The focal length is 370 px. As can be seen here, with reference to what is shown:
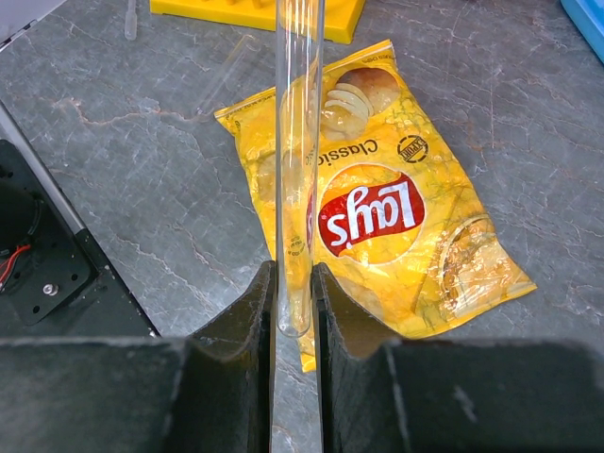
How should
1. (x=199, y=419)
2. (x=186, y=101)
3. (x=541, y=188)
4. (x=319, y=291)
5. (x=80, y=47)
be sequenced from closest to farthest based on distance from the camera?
(x=199, y=419) < (x=319, y=291) < (x=541, y=188) < (x=186, y=101) < (x=80, y=47)

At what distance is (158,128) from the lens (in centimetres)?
36.5

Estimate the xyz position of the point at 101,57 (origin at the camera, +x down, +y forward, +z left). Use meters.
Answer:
(-0.191, 0.410, 0.223)

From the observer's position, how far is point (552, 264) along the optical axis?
27.1 centimetres

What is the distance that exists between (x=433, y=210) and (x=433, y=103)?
0.108 meters

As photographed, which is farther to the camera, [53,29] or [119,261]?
[53,29]

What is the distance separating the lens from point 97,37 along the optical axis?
0.422m

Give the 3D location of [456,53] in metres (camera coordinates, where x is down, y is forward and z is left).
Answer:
(-0.163, 0.342, -0.145)

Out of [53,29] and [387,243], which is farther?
[53,29]

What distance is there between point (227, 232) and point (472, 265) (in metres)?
0.195

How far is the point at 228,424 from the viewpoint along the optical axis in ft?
0.182

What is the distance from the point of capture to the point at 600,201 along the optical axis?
0.920 feet

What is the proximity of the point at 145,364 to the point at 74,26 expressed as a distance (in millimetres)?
536

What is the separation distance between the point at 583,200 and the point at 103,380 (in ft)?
1.135

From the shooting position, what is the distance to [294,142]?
4.81 inches

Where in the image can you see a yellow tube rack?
(256, 12)

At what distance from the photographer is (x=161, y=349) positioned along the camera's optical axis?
0.034 metres

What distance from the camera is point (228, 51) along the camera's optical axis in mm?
384
